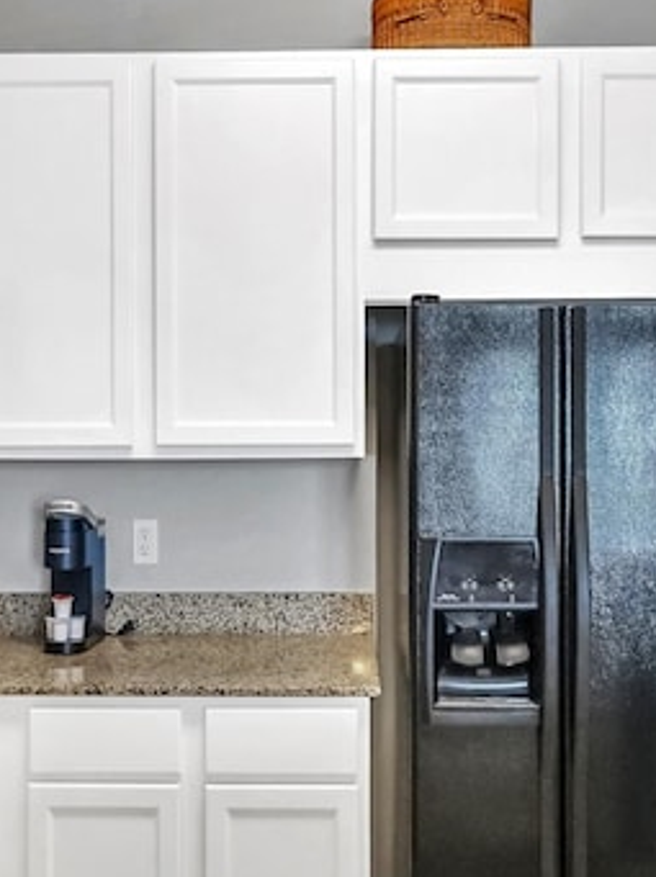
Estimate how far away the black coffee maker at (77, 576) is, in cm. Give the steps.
Endpoints: (75, 500), (76, 652)
Physical size ~ 34.5 cm
Apparent size = sqrt((76 - 75)**2 + (652 - 500)**2) = 152 px
Focal length ~ 1250 px
Depth = focal length * physical size / apparent size = 1250 * 34.5 / 152 = 283.7 cm
